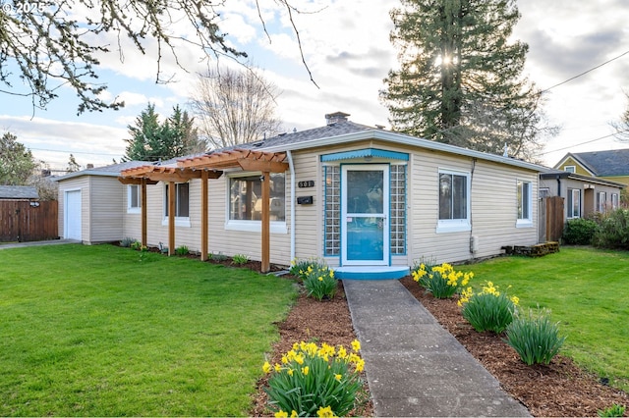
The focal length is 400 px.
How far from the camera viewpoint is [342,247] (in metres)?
8.10

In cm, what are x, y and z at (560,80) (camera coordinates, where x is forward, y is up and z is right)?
(1895, 611, 1173)

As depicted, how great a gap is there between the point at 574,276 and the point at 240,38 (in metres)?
8.22

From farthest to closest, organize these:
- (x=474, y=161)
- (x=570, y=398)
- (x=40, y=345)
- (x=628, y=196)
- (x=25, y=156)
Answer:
(x=25, y=156), (x=628, y=196), (x=474, y=161), (x=40, y=345), (x=570, y=398)

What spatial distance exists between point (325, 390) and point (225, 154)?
21.7 ft

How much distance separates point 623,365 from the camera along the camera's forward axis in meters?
3.58

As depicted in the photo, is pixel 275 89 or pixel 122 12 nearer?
pixel 122 12

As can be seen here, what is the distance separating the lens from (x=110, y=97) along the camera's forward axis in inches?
134

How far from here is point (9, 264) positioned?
976 cm

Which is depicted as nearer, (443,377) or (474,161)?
(443,377)

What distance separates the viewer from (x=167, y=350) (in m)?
3.86

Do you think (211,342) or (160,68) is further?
(211,342)

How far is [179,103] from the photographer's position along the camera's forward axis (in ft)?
88.4

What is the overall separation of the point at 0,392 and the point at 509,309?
468 cm

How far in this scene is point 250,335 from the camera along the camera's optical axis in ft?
14.3

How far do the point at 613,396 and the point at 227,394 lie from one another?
2.92m

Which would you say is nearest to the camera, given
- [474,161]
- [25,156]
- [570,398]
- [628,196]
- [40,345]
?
[570,398]

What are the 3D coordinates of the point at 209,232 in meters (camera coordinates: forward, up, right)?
(11.05, -0.64, -2.91)

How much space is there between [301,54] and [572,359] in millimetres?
3644

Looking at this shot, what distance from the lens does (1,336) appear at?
4.33 m

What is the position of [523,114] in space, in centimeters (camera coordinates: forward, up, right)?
(2159, 515, 1133)

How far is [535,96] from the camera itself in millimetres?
21219

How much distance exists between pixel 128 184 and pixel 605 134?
2510 cm
